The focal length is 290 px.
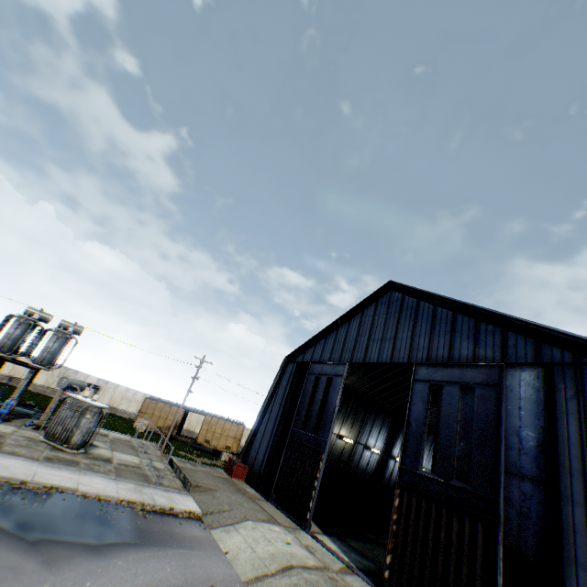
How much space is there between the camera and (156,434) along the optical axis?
3481cm

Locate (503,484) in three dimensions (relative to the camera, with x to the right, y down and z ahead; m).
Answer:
(8.23, 7.51, 11.52)

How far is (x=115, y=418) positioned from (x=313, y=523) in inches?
1134

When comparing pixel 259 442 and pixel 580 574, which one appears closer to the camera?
pixel 580 574

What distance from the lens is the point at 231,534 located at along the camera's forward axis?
14562 mm

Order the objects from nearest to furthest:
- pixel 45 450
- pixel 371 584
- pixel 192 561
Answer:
pixel 192 561 < pixel 371 584 < pixel 45 450

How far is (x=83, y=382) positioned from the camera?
2091 cm

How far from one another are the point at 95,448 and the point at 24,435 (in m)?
4.39

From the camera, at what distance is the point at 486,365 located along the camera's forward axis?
14.0 meters

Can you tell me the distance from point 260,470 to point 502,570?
17.7 m

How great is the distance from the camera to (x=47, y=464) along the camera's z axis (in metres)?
15.2

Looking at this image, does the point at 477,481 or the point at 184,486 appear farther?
the point at 184,486

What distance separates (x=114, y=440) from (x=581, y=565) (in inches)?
1153

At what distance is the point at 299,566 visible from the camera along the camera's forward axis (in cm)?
1256

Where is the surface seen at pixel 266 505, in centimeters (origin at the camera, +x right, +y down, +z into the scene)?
(-183, 1433, 1981)

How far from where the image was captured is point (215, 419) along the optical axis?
3650 cm

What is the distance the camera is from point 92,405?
62.9ft

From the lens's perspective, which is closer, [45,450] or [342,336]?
[45,450]

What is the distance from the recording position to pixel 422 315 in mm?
18656

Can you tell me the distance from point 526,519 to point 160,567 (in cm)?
1318

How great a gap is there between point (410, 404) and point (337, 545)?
368 inches

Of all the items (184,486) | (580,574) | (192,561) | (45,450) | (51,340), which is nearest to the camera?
(580,574)

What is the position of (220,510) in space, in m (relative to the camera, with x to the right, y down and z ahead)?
(-4.16, 12.37, 16.73)
